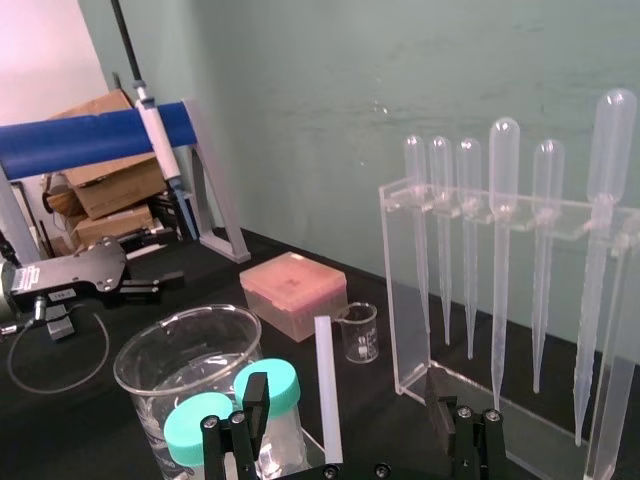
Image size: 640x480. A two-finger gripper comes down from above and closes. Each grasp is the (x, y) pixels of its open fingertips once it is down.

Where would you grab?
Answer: [[331, 340], [388, 333]]

